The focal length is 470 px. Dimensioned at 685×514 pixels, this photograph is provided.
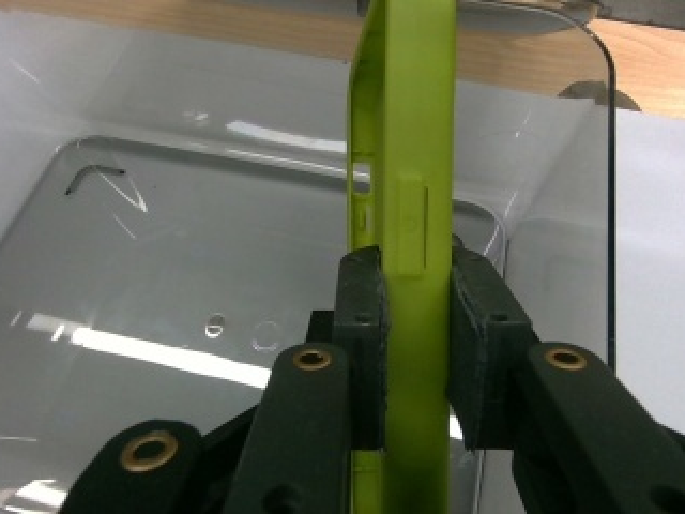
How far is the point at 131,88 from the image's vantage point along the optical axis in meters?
0.26

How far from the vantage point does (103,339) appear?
197 millimetres

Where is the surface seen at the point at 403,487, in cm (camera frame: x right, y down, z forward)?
(1.1, 4.1, 8.3)

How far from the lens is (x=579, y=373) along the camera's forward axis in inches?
2.48

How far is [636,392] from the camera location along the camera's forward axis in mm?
173

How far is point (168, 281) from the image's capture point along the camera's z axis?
20.7 cm

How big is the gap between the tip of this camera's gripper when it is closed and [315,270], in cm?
9.7

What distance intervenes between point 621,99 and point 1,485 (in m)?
0.35

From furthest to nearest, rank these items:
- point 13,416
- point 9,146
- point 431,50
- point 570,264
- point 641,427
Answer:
point 9,146 > point 13,416 > point 570,264 > point 431,50 > point 641,427

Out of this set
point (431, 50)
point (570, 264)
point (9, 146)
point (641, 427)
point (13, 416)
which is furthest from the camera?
point (9, 146)

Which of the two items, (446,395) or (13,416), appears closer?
(446,395)

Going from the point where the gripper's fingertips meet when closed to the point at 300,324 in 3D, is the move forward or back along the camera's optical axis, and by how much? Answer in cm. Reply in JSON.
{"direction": "forward", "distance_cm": 8.3}

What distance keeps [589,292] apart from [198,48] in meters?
0.25

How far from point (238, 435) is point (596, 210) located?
9.1cm

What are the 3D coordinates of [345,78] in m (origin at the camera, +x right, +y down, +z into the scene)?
(0.002, -0.097, 0.252)

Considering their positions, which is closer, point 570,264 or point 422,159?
point 422,159

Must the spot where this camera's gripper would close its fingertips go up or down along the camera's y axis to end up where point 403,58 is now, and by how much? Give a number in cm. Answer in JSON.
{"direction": "up", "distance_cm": 3.8}

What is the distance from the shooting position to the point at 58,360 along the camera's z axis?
19.4 centimetres

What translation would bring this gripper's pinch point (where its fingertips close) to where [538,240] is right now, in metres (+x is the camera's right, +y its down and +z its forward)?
(0.053, -0.012, 0.046)

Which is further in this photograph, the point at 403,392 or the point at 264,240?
the point at 264,240

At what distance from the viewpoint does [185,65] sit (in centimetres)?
26.3

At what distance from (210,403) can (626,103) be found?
273 millimetres

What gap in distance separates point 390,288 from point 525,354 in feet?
0.08

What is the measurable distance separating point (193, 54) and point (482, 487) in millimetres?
260

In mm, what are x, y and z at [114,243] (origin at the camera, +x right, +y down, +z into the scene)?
(-103, -6, 217)

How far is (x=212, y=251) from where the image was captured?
0.694 ft

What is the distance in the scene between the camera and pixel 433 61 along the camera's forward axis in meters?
0.07
